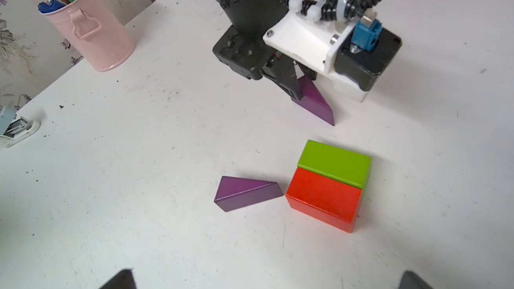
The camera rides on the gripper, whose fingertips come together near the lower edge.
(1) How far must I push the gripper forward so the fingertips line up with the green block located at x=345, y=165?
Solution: About 13.9 centimetres, forward only.
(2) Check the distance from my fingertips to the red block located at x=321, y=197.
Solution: Roughly 14.3 centimetres.
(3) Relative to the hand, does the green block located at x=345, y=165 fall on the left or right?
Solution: Going by the photo, right.
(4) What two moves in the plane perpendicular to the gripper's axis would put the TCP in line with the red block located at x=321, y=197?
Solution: Move 5.3 centimetres right and 5.8 centimetres down.
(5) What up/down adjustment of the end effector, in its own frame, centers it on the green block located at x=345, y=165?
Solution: It's 4.0 centimetres down.
